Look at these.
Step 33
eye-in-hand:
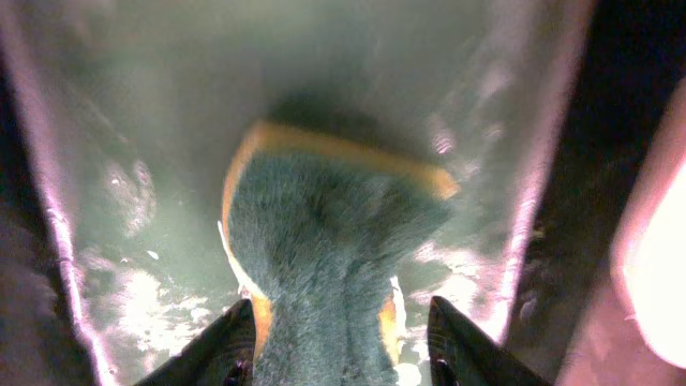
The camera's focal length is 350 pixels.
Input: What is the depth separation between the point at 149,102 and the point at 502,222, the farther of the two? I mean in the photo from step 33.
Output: Around 1.2 in.
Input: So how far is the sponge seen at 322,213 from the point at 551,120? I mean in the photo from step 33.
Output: Around 3.5 in.
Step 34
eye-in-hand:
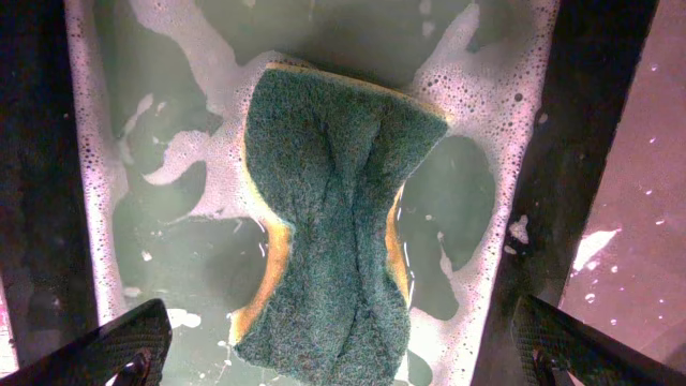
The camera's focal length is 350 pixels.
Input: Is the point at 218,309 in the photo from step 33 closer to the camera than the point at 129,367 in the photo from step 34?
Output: Nope.
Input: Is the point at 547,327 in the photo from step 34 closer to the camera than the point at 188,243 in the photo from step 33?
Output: Yep.
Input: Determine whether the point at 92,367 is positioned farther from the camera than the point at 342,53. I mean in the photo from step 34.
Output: Nope.
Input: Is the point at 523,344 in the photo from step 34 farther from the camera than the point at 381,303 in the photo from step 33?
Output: Nope.
